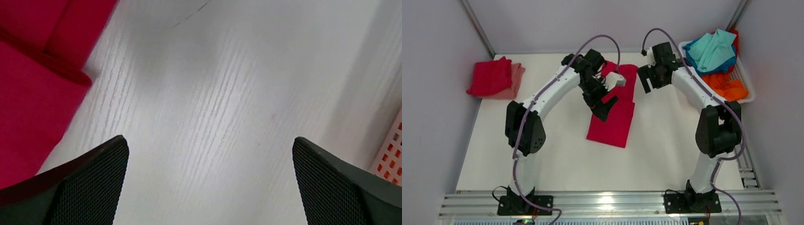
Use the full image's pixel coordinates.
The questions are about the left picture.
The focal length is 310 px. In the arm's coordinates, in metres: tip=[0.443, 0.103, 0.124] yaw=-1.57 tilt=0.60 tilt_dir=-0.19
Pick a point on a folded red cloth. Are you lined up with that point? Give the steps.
Folded red cloth: at (22, 33)
Where the gripper would land if lowered straight down: (193, 89)
Error right in the picture ≈ -0.115 m
Error up in the picture ≈ 0.046 m
Picture right, in the arm's axes = (cos(yaw), sin(yaw)) = (cos(-1.57), sin(-1.57)) = (0.001, -1.000)
Picture up, in the arm's axes = (-sin(yaw), cos(yaw)) = (1.000, 0.001)
Move = error right * picture right + error up * picture up = -0.115 * (0.001, -1.000) + 0.046 * (1.000, 0.001) = (0.046, 0.115) m
Target = tip + move = (0.443, 0.103) + (0.046, 0.115) = (0.489, 0.218) m
Length of the move = sqrt(0.046^2 + 0.115^2) = 0.124 m
Lined up (within 0.02 m)? 0.124 >= 0.02, so no
